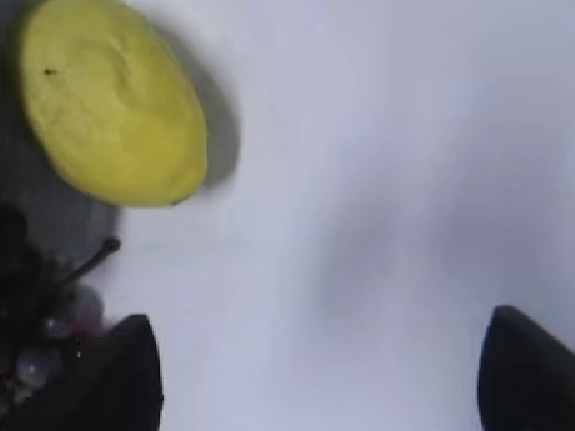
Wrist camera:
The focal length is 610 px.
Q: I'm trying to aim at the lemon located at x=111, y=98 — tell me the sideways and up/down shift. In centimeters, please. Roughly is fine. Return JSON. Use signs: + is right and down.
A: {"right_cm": -6, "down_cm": -3}
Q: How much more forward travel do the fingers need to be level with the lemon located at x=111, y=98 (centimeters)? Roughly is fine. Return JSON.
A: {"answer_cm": 10}
